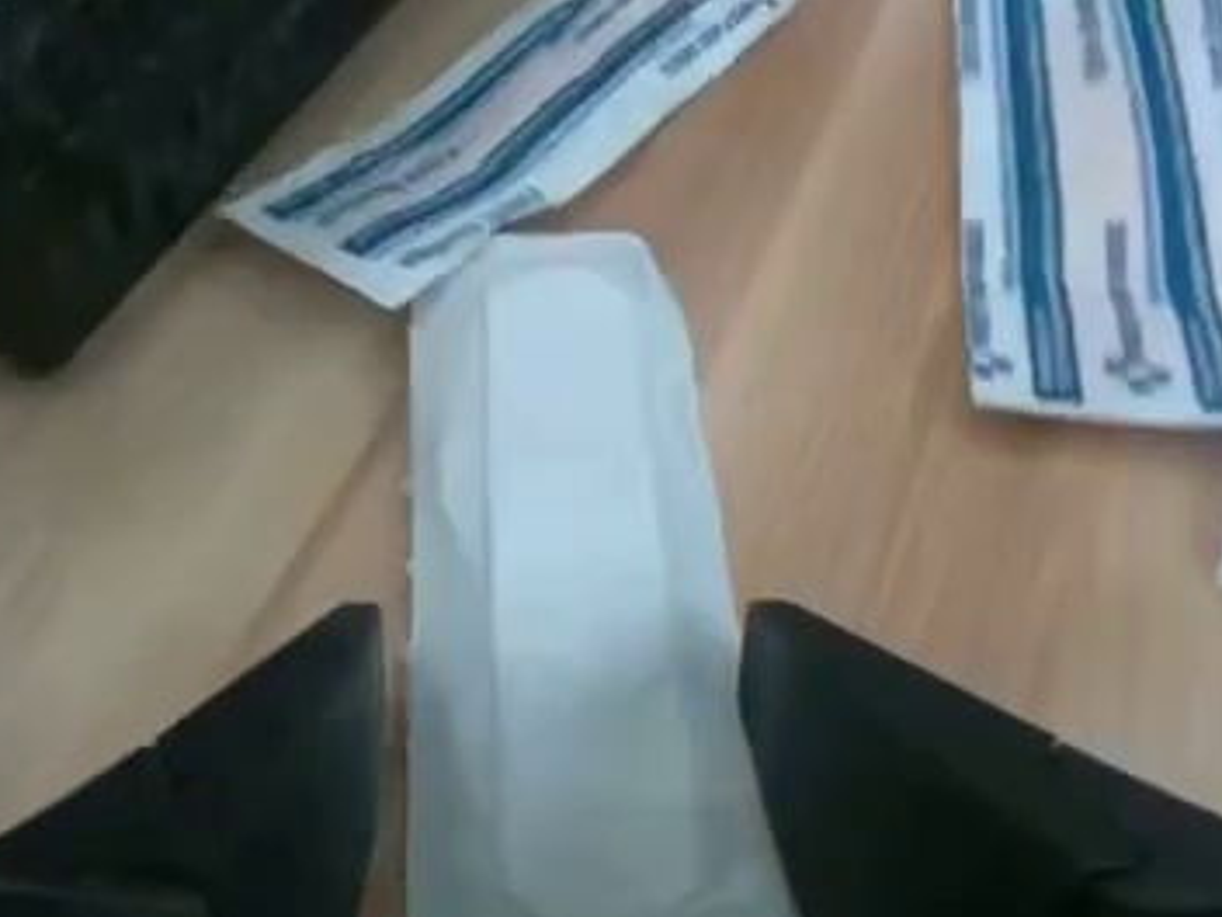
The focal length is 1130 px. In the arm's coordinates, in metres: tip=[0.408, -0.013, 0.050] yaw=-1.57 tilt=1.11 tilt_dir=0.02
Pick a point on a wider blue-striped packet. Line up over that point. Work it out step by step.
Wider blue-striped packet: pixel (1140, 178)
Going straight down, the gripper lands at: (571, 699)
Offset right in the image ≈ 0.076 m
Offset up in the image ≈ 0.063 m
Image right, in the arm's axes = (cos(yaw), sin(yaw)) = (cos(-1.57), sin(-1.57)) = (0.001, -1.000)
Image up, in the arm's axes = (-sin(yaw), cos(yaw)) = (1.000, 0.001)
Move = offset right × image right + offset up × image up = 0.076 × (0.001, -1.000) + 0.063 × (1.000, 0.001) = (0.063, -0.076) m
New position = tip + move = (0.408, -0.013) + (0.063, -0.076) = (0.471, -0.089) m
Distance to move = √(0.063² + (-0.076)²) = 0.099 m
Lined up to begin with (within 0.02 m)? 0.099 ≥ 0.02, so no
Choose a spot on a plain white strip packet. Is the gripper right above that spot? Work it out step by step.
Plain white strip packet: pixel (564, 630)
Going straight down, the gripper lands at: (571, 699)
Offset right in the image ≈ 0.000 m
Offset up in the image ≈ 0.008 m
Image right, in the arm's axes = (cos(yaw), sin(yaw)) = (cos(-1.57), sin(-1.57)) = (0.001, -1.000)
Image up, in the arm's axes = (-sin(yaw), cos(yaw)) = (1.000, 0.001)
Move = offset right × image right + offset up × image up = 0.000 × (0.001, -1.000) + 0.008 × (1.000, 0.001) = (0.008, 0.000) m
New position = tip + move = (0.408, -0.013) + (0.008, 0.000) = (0.416, -0.013) m
Distance to move = √(0.008² + 0.000²) = 0.008 m
Lined up (within 0.02 m)? 0.008 < 0.02, so yes
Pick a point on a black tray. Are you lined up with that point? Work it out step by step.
Black tray: pixel (102, 39)
Going straight down, the gripper lands at: (571, 699)
Offset right in the image ≈ -0.050 m
Offset up in the image ≈ 0.060 m
Image right, in the arm's axes = (cos(yaw), sin(yaw)) = (cos(-1.57), sin(-1.57)) = (0.001, -1.000)
Image up, in the arm's axes = (-sin(yaw), cos(yaw)) = (1.000, 0.001)
Move = offset right × image right + offset up × image up = -0.050 × (0.001, -1.000) + 0.060 × (1.000, 0.001) = (0.060, 0.050) m
New position = tip + move = (0.408, -0.013) + (0.060, 0.050) = (0.468, 0.037) m
Distance to move = √(0.060² + 0.050²) = 0.078 m
Lined up (within 0.02 m)? 0.078 ≥ 0.02, so no
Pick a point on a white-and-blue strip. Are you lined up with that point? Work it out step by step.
White-and-blue strip: pixel (532, 88)
Going straight down, the gripper lands at: (571, 699)
Offset right in the image ≈ 0.000 m
Offset up in the image ≈ 0.094 m
Image right, in the arm's axes = (cos(yaw), sin(yaw)) = (cos(-1.57), sin(-1.57)) = (0.001, -1.000)
Image up, in the arm's axes = (-sin(yaw), cos(yaw)) = (1.000, 0.001)
Move = offset right × image right + offset up × image up = 0.000 × (0.001, -1.000) + 0.094 × (1.000, 0.001) = (0.094, 0.000) m
New position = tip + move = (0.408, -0.013) + (0.094, 0.000) = (0.502, -0.013) m
Distance to move = √(0.094² + 0.000²) = 0.094 m
Lined up (within 0.02 m)? 0.094 ≥ 0.02, so no
